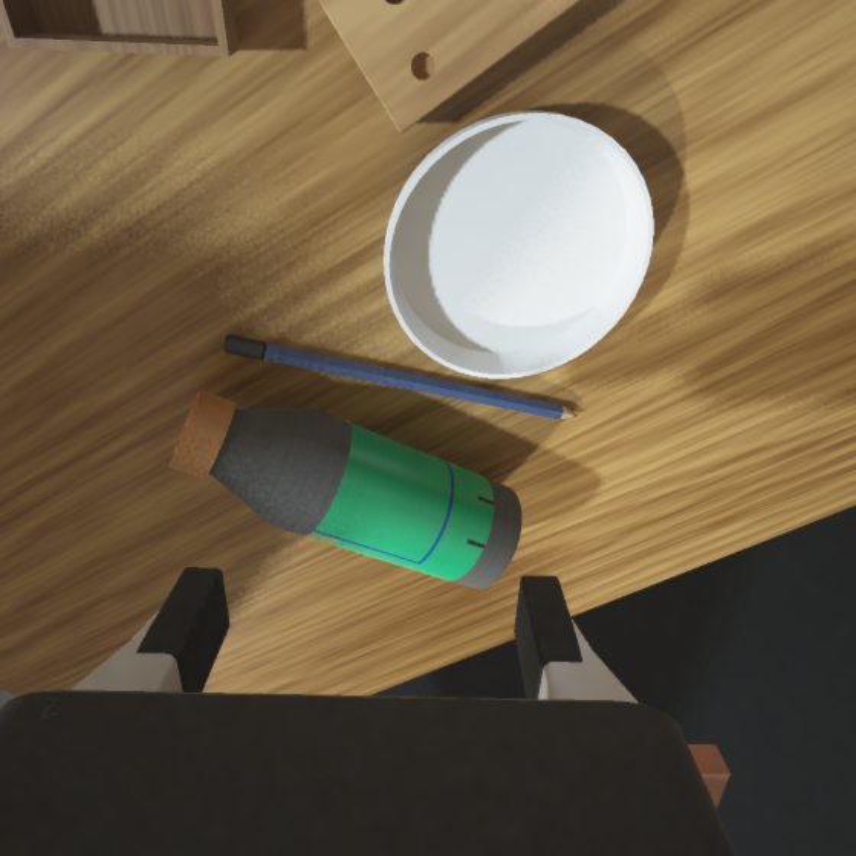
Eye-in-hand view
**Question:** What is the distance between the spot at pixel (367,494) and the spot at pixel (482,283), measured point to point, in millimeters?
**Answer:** 88

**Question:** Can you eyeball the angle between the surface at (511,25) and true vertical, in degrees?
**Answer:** 90

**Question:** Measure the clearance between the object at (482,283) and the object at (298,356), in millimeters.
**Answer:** 14

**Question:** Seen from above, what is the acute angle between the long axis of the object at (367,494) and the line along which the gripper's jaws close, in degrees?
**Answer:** 30

